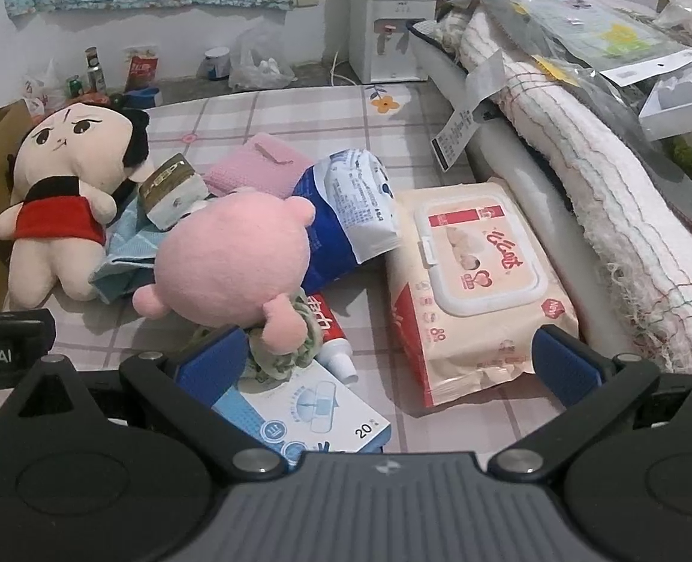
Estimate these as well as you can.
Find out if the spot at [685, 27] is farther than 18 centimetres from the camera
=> yep
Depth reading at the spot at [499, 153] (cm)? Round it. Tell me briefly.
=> The z-distance from the camera to the spot at [499, 153] is 37 centimetres.
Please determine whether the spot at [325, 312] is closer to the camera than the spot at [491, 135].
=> yep
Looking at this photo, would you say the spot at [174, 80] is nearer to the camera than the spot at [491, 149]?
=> nope
